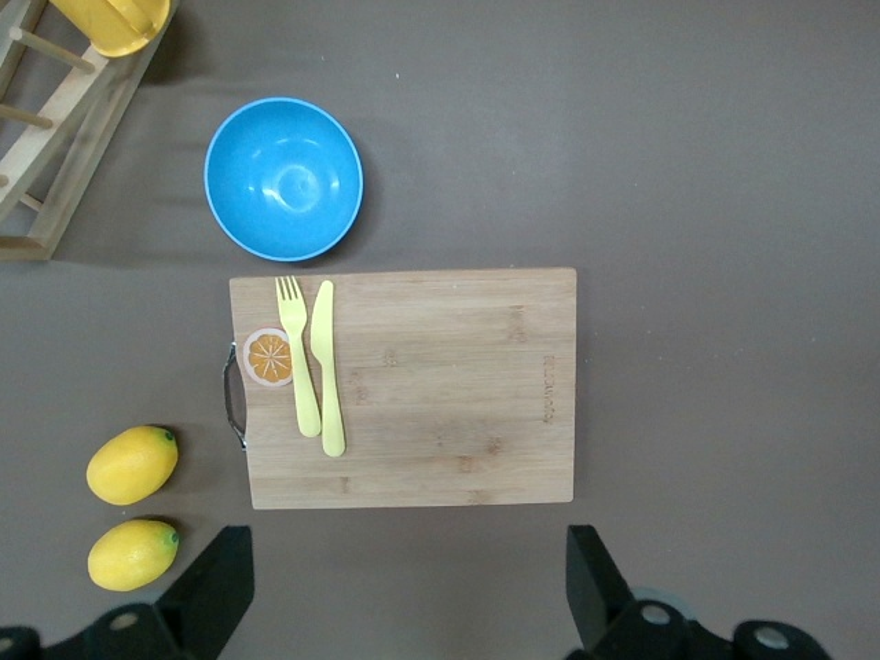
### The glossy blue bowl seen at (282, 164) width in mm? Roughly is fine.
133

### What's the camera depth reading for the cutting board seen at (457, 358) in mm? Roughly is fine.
517

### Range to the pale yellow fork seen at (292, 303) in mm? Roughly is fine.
504

